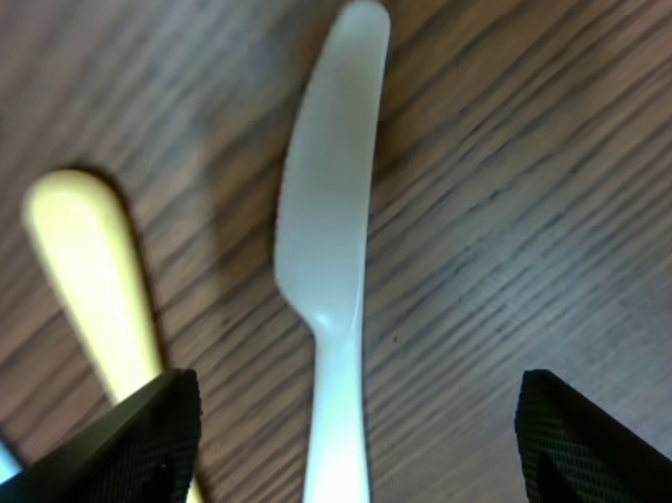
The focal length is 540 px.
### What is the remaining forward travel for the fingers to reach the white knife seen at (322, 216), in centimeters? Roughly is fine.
In the gripper's forward direction, the gap from the tips to the white knife seen at (322, 216) measures 5 centimeters.

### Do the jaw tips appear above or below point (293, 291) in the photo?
In the photo, the jaw tips are below point (293, 291).

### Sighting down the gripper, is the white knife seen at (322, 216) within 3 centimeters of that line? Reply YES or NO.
YES.

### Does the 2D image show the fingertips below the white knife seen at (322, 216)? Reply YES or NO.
YES.

